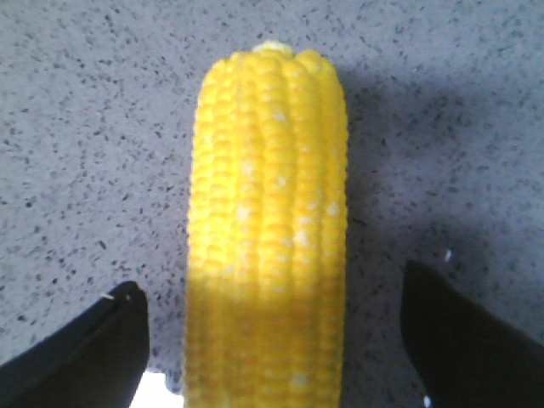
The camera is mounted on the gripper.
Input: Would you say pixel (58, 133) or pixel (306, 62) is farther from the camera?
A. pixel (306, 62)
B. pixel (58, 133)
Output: B
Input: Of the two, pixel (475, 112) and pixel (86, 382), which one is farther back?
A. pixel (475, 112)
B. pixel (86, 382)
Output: A
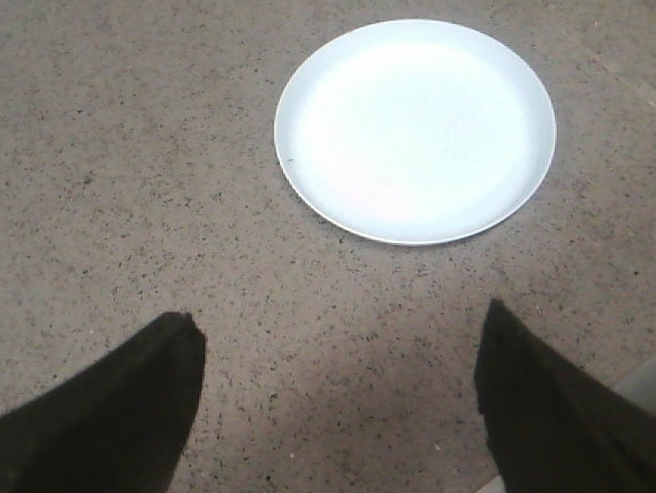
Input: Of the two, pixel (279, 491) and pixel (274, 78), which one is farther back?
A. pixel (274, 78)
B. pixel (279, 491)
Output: A
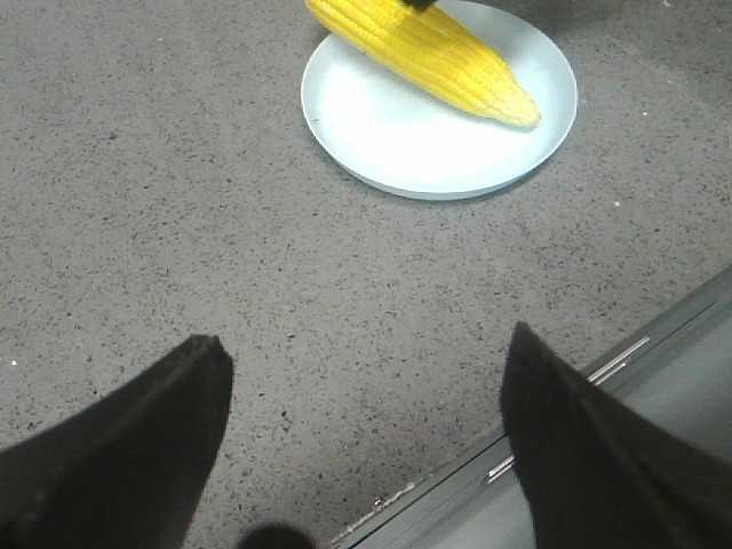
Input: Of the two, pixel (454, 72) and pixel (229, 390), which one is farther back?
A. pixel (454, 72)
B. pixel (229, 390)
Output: A
